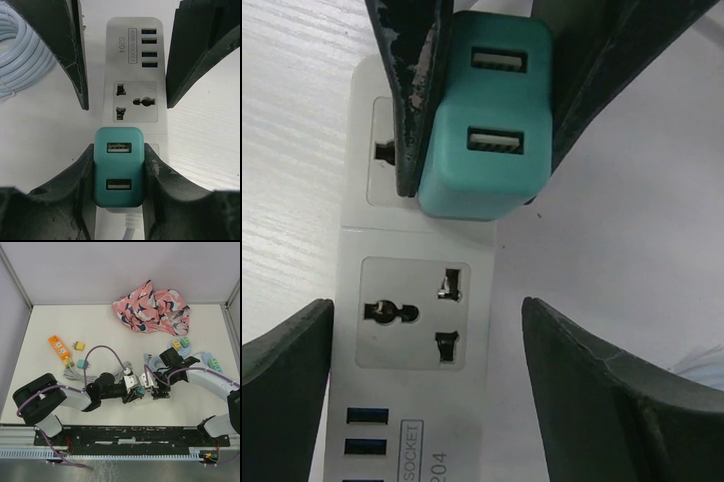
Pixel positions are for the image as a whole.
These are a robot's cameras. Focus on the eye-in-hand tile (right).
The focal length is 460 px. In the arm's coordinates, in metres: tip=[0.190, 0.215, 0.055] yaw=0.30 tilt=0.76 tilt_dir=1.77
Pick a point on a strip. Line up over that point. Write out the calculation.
Strip: pixel (414, 295)
Where the gripper would land: (426, 305)
Offset right in the picture ≈ -0.005 m
Offset up in the picture ≈ 0.006 m
Picture right, in the arm's axes = (cos(yaw), sin(yaw)) = (cos(0.30), sin(0.30)) = (0.955, 0.296)
Picture up, in the arm's axes = (-sin(yaw), cos(yaw)) = (-0.296, 0.955)
Move = offset right · picture right + offset up · picture up = -0.005 · (0.955, 0.296) + 0.006 · (-0.296, 0.955) = (-0.007, 0.004) m
Goal = tip + move = (0.190, 0.215) + (-0.007, 0.004) = (0.183, 0.219) m
Length of the move = √((-0.007)² + 0.004²) = 0.008 m
Lined up before moving (within 0.02 m)? 0.008 < 0.02, so yes
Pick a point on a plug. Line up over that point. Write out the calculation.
Plug: pixel (483, 116)
Where the gripper would land: (426, 305)
Offset right in the picture ≈ 0.008 m
Offset up in the picture ≈ 0.053 m
Picture right, in the arm's axes = (cos(yaw), sin(yaw)) = (cos(0.30), sin(0.30)) = (0.955, 0.296)
Picture up, in the arm's axes = (-sin(yaw), cos(yaw)) = (-0.296, 0.955)
Move = offset right · picture right + offset up · picture up = 0.008 · (0.955, 0.296) + 0.053 · (-0.296, 0.955) = (-0.008, 0.053) m
Goal = tip + move = (0.190, 0.215) + (-0.008, 0.053) = (0.182, 0.268) m
Length of the move = √((-0.008)² + 0.053²) = 0.054 m
Lined up before moving (within 0.02 m)? 0.054 ≥ 0.02, so no
